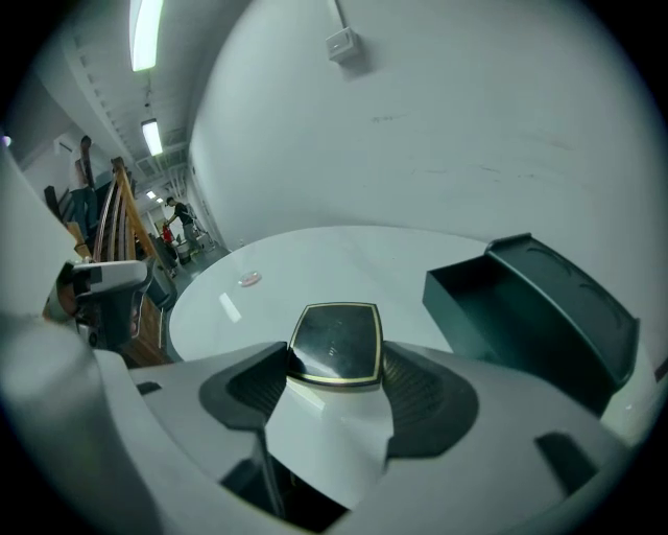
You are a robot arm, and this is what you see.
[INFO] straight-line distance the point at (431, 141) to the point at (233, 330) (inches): 23.0
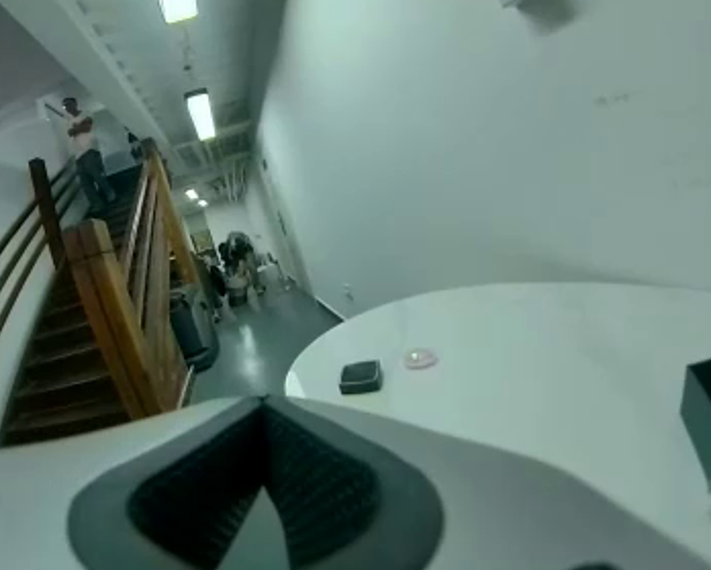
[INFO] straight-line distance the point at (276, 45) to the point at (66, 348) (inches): 110.7
